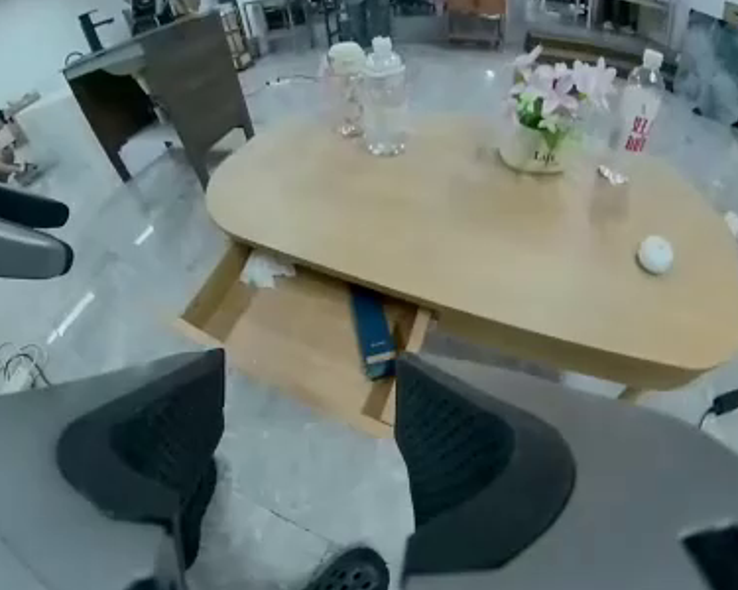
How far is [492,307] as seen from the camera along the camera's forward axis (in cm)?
34.1

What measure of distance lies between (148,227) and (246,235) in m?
1.07

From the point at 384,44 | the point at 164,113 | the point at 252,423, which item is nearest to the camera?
the point at 384,44

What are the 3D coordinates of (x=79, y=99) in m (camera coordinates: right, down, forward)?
(-1.454, -0.911, 0.842)

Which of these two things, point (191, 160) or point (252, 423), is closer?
point (252, 423)

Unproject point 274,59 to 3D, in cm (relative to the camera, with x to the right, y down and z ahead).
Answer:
(-103.1, -271.5, 264.0)

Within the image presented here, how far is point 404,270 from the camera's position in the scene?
374mm

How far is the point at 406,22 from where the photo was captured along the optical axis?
7.941 ft

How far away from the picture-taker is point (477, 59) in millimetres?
2113

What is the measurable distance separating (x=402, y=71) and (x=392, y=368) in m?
0.45

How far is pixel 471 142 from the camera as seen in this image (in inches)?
20.97

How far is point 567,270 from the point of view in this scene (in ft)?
1.19

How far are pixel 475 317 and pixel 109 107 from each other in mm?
1926

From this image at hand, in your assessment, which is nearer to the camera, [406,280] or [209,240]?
[406,280]

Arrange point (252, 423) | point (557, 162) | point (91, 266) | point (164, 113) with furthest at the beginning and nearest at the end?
point (164, 113), point (91, 266), point (252, 423), point (557, 162)

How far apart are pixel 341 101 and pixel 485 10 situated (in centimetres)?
289.4

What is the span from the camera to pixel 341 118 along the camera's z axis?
1.783ft

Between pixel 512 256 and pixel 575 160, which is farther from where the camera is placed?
pixel 575 160

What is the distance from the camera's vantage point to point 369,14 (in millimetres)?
2007

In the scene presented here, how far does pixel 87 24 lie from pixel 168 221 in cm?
95.3

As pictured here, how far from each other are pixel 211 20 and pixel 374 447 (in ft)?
5.22

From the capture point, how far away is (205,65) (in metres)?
0.86

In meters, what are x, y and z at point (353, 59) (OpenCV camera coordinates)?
(-0.013, -0.428, 0.441)
